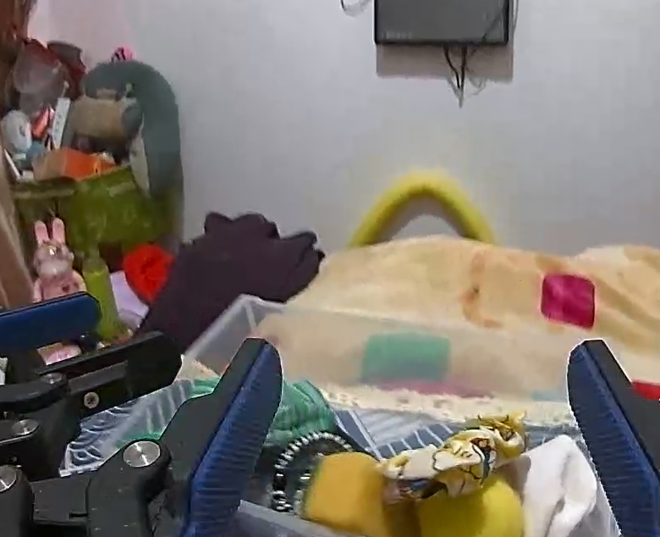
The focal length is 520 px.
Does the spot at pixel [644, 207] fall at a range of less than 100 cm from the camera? No.
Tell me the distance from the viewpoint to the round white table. I can't find the round white table in this picture.
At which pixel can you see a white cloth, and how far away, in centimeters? [559, 486], 21.2 cm
